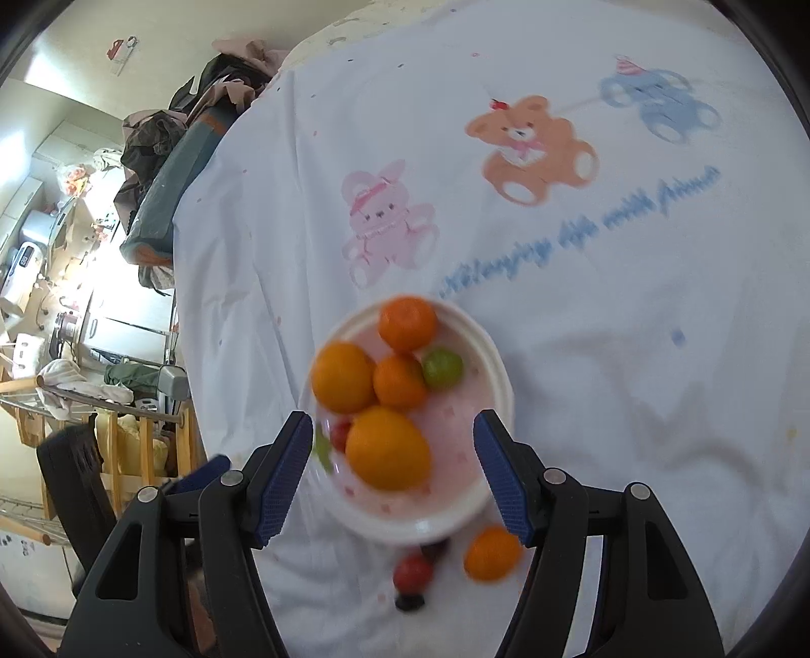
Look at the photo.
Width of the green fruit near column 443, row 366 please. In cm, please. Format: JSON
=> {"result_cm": 2.9}
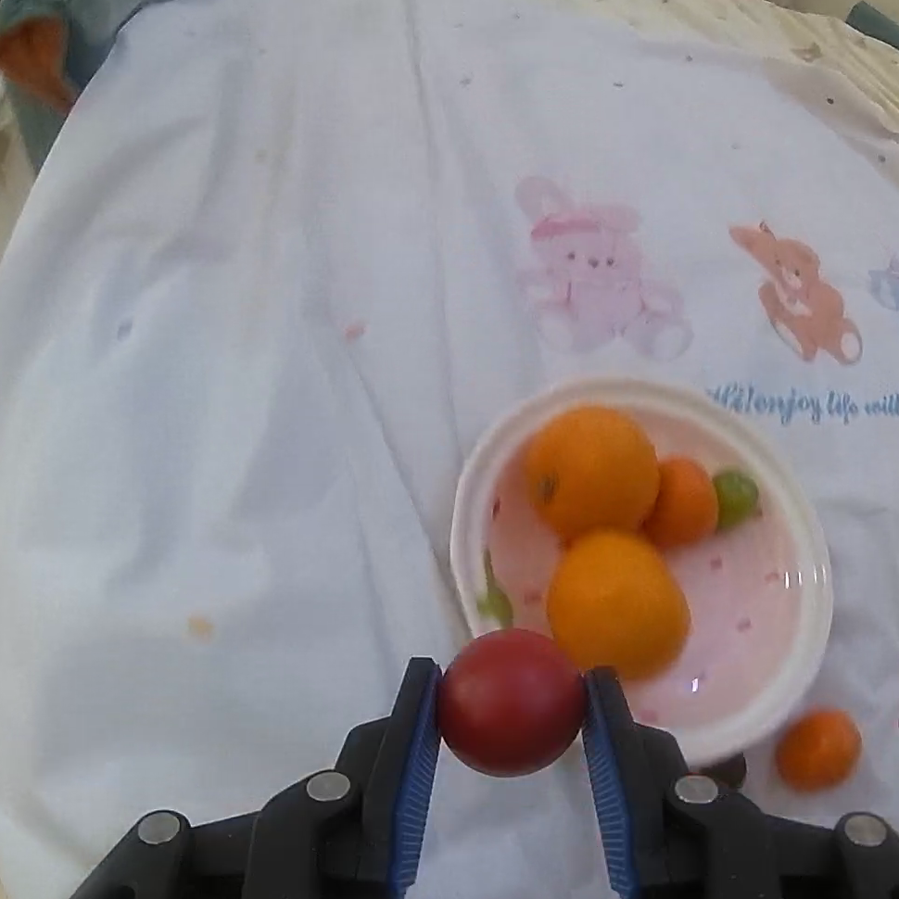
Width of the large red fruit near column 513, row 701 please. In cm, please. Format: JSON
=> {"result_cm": 3.0}
